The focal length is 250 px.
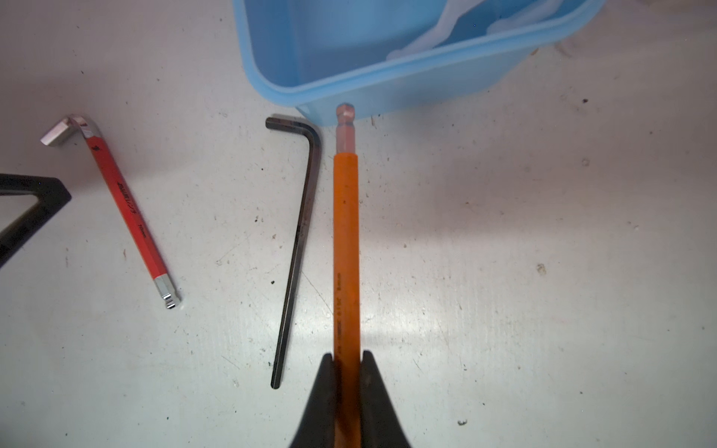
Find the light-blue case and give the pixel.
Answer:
[387,93]

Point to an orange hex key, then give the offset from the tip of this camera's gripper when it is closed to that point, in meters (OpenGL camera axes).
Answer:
[344,252], offset (0.001, 0.041, 0.010)

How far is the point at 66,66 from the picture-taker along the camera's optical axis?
8.78 inches

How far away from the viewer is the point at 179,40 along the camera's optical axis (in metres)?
0.203

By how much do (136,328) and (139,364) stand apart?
34mm

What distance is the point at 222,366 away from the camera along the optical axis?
22.2 cm

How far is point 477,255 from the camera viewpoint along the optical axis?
0.178m

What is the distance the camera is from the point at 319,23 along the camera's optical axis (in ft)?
0.594

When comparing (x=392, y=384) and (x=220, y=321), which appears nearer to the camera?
(x=392, y=384)

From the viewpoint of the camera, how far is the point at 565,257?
168 millimetres

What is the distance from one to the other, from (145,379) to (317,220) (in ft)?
0.731

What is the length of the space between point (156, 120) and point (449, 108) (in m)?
0.235

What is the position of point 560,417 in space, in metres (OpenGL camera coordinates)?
(0.154, -0.129, -0.177)

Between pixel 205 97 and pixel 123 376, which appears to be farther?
pixel 123 376

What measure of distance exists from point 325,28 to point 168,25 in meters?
0.133

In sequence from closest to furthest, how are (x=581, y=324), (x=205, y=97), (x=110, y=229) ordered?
1. (x=581, y=324)
2. (x=205, y=97)
3. (x=110, y=229)

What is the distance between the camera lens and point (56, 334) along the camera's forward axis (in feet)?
0.826

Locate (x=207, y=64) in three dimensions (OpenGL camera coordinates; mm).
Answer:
(-109, 119, -200)

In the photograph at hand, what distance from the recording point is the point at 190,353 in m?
0.226
